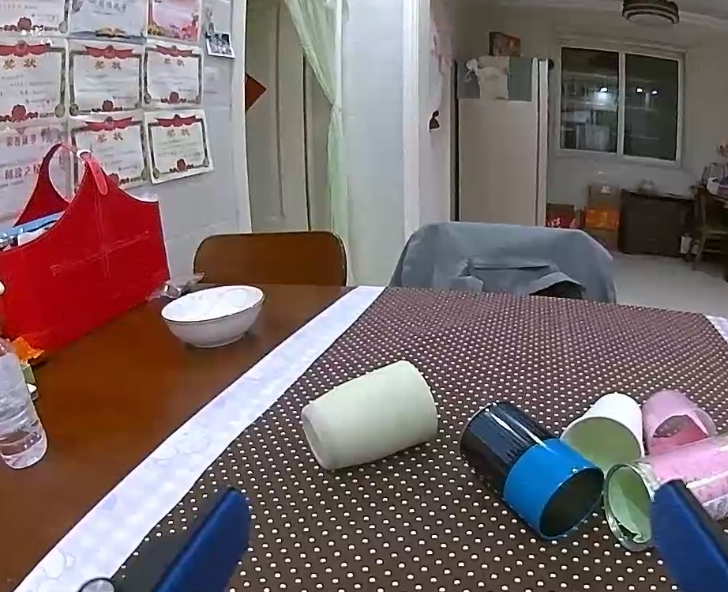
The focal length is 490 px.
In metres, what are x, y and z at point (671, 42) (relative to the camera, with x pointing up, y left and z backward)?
(2.756, -2.973, -3.775)

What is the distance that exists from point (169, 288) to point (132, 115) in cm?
52.9

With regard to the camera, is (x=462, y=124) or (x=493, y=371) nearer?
(x=493, y=371)

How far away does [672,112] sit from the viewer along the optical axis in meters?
4.004

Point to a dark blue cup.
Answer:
(532, 470)

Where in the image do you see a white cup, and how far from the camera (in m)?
(607, 431), 0.333 m

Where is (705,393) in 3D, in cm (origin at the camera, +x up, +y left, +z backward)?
(-10.8, -40.2, -46.4)

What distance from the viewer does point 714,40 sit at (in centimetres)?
352.6

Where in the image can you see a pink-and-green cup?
(698, 478)

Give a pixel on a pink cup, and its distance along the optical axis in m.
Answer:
(678, 423), 0.338 m

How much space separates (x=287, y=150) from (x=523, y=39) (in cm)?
325.7

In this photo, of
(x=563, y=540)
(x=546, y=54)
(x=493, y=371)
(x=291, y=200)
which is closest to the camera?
(x=563, y=540)

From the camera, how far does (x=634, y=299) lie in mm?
2907

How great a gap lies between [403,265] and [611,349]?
63.8 cm

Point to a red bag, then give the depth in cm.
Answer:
(78, 265), 81.0 cm

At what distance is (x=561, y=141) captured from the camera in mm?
4557

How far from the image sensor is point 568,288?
3.269 ft

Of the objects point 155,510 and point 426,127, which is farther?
point 426,127

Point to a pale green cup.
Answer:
[370, 415]

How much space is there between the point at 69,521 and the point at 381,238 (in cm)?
230.9

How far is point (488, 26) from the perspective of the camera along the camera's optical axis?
13.877 ft

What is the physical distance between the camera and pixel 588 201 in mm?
4566

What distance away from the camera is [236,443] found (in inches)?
18.16
